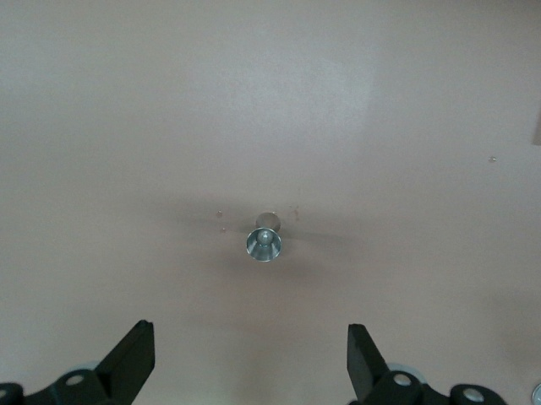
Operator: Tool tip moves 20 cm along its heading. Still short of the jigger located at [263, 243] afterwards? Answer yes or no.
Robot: Yes
